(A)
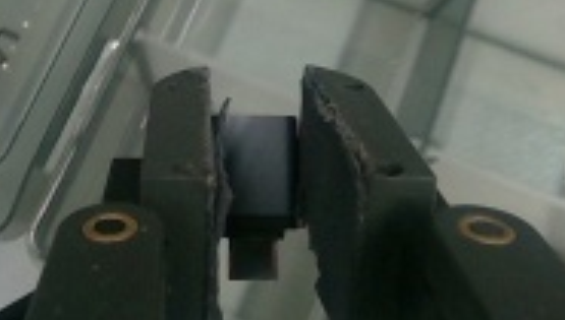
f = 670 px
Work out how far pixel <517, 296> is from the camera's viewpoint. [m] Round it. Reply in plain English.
Looking through the camera, pixel <517, 296> is about 0.06 metres away.
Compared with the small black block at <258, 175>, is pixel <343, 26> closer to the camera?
no
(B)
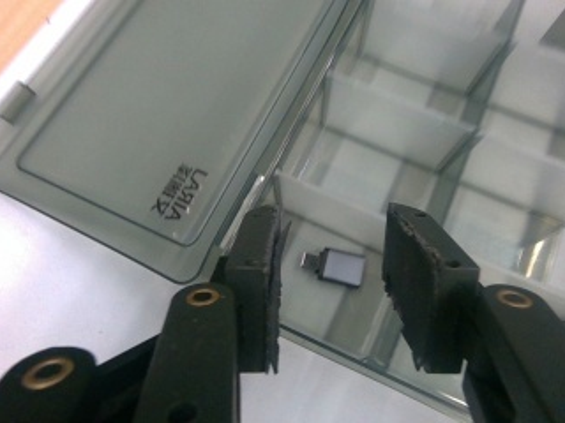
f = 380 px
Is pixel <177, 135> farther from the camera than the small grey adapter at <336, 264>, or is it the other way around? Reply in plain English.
Of the two, pixel <177, 135> and the small grey adapter at <336, 264>, the farther is pixel <177, 135>.
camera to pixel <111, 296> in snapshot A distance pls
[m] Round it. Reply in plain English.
From the lens, pixel <111, 296> in snapshot A is about 0.06 metres away.
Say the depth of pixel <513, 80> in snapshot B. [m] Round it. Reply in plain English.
Relative to the camera, pixel <513, 80> in snapshot B sits at a depth of 0.17 metres.
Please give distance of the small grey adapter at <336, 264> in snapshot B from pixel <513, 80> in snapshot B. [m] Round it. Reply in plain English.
The direct distance between the small grey adapter at <336, 264> in snapshot B and pixel <513, 80> in snapshot B works out to 0.12 metres.
